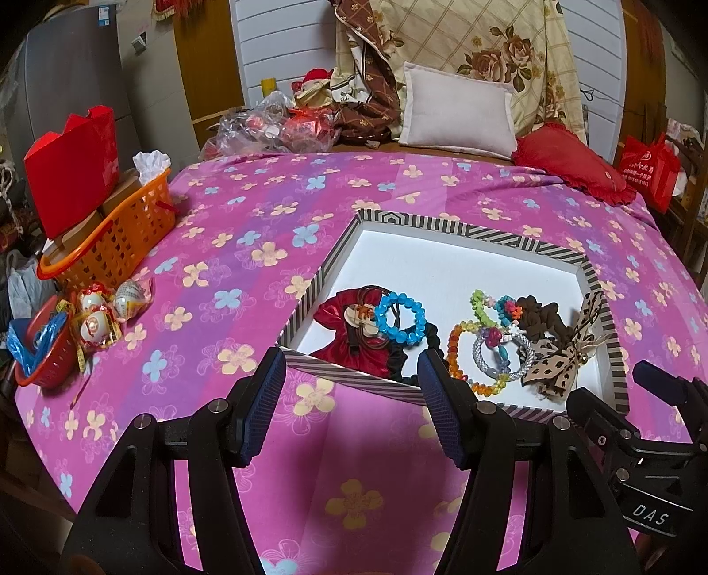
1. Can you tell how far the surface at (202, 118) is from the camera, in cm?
The surface at (202, 118) sits about 101.3cm away.
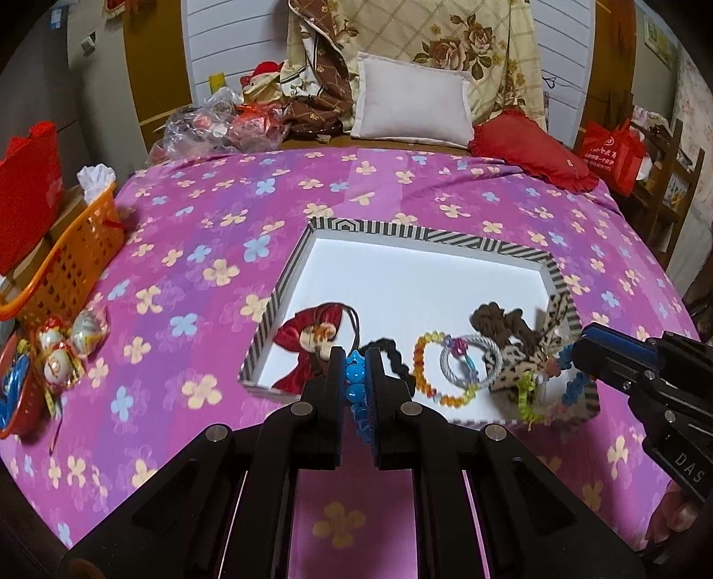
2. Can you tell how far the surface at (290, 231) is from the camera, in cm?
The surface at (290, 231) sits about 38.0cm away.
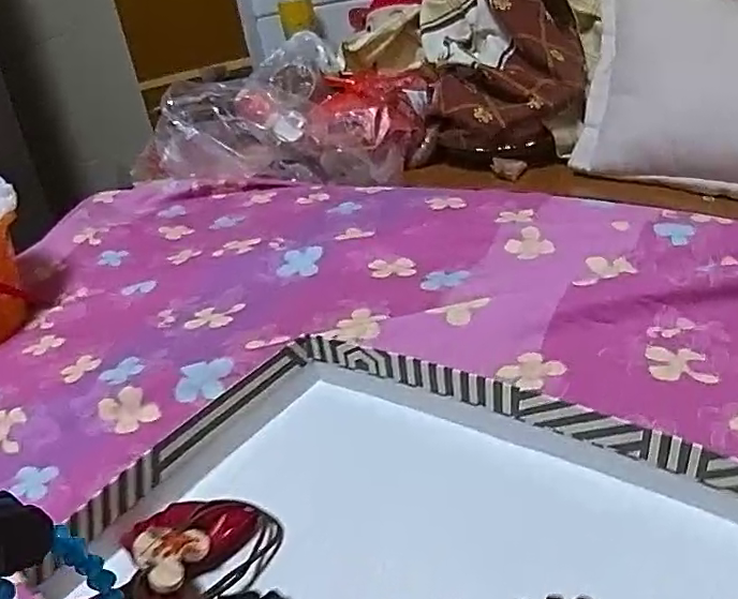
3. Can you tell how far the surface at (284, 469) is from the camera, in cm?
The surface at (284, 469) sits about 35.6cm away.
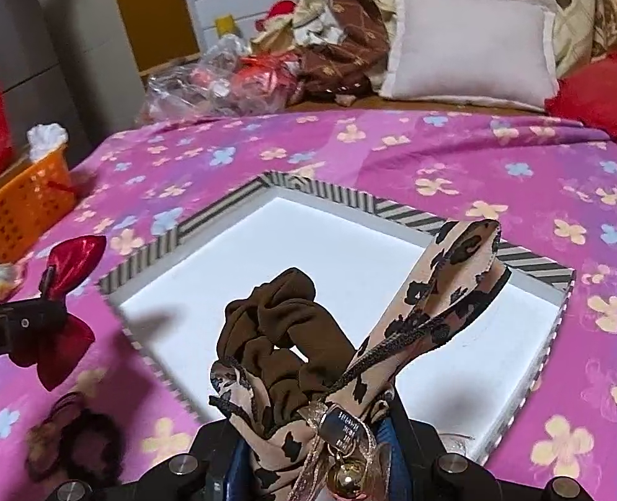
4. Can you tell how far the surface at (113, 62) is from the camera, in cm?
The surface at (113, 62) sits about 137.6cm away.
